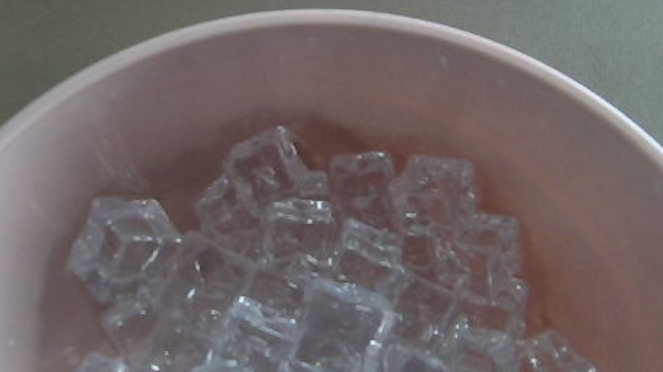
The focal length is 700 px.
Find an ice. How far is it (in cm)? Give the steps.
Pixel: (127, 238)
Edge pixels: (98, 300), (145, 200)
Span in pixels = sqrt((145 - 98)^2 + (300 - 200)^2) = 110 px
True span: about 3.2 cm
Distance from the camera = focal length * true span / span in pixels = 700 * 3.2 / 110 = 20.4 cm
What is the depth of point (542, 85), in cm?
15.1
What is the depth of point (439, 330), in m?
0.198
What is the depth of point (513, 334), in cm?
20.2
